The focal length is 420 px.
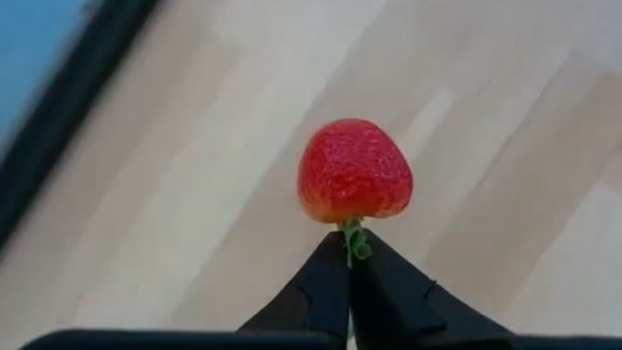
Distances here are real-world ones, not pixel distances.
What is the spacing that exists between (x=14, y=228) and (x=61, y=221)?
0.027 meters

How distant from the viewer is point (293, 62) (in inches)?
8.78

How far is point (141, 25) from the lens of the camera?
22.4 centimetres

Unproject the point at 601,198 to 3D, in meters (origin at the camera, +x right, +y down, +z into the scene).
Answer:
(0.148, 0.012, 0.212)

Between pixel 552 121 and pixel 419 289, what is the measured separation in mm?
183

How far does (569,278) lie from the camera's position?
0.698 ft

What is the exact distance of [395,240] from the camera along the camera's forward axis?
0.219 metres

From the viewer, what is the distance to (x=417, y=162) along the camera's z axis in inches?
8.60

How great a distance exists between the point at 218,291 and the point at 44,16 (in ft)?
0.580

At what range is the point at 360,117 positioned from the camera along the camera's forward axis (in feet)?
0.723

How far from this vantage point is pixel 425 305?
6.7 centimetres

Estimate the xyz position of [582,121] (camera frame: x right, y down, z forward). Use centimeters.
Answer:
(13.8, -2.7, 21.3)

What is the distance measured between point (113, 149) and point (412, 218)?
0.544 ft

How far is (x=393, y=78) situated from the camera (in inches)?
8.65

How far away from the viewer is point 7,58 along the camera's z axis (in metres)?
0.227

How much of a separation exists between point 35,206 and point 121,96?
0.257ft

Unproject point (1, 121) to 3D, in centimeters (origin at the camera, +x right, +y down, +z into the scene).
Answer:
(-16.9, -2.9, 22.6)

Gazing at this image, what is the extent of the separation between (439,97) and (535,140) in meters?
0.053
